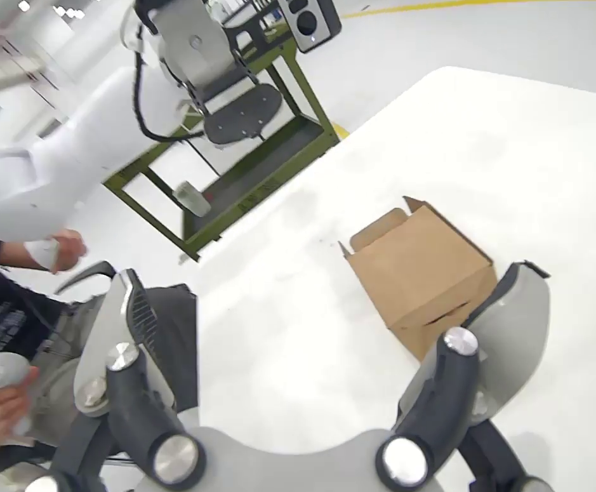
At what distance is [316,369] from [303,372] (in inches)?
0.65

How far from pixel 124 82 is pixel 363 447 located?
1.349ft

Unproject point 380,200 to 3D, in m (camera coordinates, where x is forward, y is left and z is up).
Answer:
(0.416, -0.109, 0.062)

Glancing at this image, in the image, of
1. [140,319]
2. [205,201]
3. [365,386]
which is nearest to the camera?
[140,319]

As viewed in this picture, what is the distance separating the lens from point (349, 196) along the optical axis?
0.463 meters

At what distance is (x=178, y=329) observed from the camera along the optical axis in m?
0.599

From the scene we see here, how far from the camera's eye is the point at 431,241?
0.240 meters

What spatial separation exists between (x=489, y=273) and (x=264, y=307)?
0.964ft

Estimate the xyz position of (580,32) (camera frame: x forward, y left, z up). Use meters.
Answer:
(1.322, -1.362, 1.034)

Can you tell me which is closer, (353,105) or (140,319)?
(140,319)

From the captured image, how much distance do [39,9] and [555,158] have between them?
718.0 cm

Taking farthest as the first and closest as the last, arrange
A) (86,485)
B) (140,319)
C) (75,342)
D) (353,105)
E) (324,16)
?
(353,105), (75,342), (324,16), (140,319), (86,485)

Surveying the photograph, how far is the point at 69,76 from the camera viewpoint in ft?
16.475

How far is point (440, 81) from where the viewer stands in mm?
504

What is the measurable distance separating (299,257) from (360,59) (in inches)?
113.83

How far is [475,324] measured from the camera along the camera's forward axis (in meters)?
0.077

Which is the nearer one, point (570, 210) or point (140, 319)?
point (140, 319)

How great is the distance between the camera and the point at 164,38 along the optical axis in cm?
21.7

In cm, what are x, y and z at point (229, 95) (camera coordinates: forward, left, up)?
(22.3, 5.2, 11.0)

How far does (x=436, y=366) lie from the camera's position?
0.237ft

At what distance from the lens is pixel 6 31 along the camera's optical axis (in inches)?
175.74

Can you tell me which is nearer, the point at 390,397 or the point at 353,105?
the point at 390,397

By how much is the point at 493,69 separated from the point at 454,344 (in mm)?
2002
